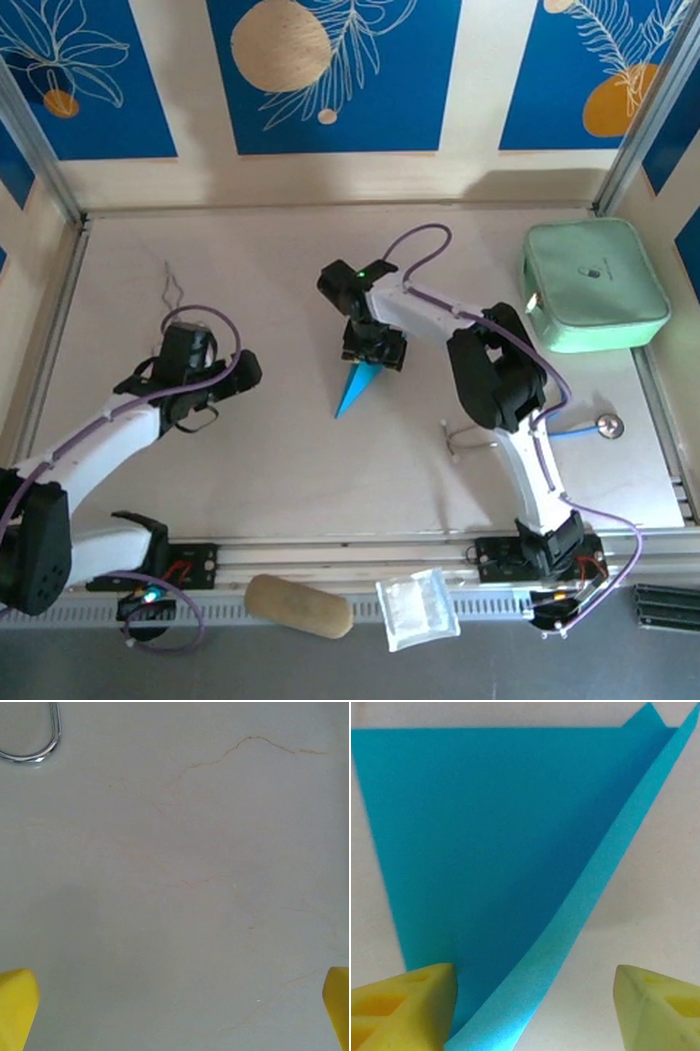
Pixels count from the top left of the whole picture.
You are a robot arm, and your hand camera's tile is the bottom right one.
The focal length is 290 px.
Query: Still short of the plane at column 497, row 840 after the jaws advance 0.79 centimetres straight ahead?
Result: Yes.
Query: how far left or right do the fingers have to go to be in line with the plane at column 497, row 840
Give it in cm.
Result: 1.3 left
